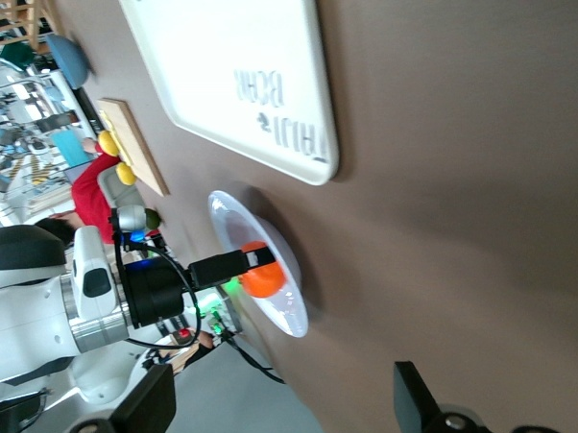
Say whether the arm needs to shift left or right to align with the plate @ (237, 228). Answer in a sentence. To grasp the plate @ (237, 228), the jaws have to slide left.
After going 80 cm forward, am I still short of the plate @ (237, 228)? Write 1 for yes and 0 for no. 0
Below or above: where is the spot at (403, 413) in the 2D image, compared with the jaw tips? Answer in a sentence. The spot at (403, 413) appears below the jaw tips in the 2D image.
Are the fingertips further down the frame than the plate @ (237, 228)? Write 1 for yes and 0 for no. 1.
